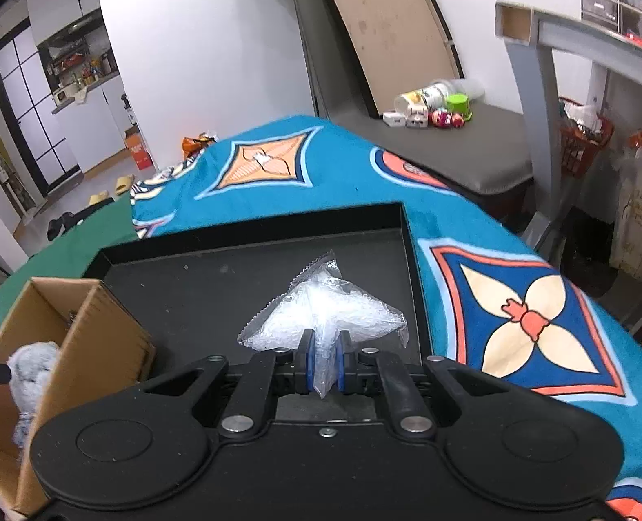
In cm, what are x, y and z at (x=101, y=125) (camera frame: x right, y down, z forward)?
(-185.5, -114.0, 188.1)

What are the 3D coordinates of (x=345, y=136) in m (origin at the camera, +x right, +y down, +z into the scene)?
(0.041, -0.209, 0.484)

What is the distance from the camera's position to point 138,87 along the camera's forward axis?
3.523 feet

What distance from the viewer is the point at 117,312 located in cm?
20.0

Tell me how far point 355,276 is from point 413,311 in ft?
0.210

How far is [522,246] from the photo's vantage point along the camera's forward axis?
0.260 metres

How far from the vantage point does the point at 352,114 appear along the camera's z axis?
654mm

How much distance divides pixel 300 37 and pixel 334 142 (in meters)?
1.287

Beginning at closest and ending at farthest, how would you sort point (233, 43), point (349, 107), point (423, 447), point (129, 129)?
point (423, 447)
point (349, 107)
point (233, 43)
point (129, 129)

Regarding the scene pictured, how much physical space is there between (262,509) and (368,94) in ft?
2.353

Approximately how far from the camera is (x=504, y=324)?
0.693ft

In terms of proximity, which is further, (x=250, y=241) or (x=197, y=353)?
(x=250, y=241)

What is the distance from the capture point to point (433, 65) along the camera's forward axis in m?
0.659

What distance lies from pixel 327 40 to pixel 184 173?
43.6cm

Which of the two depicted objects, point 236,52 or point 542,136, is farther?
point 236,52

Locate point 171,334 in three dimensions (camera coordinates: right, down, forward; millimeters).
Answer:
(-149, 73, 270)

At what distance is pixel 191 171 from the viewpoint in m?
0.512

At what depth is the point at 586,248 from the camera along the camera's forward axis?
0.457 m

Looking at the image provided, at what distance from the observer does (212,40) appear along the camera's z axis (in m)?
1.105

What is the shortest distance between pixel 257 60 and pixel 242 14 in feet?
0.902

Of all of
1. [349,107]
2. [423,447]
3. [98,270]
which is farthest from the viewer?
[349,107]

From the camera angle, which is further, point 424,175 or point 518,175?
point 518,175

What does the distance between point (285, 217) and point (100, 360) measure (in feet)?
0.724
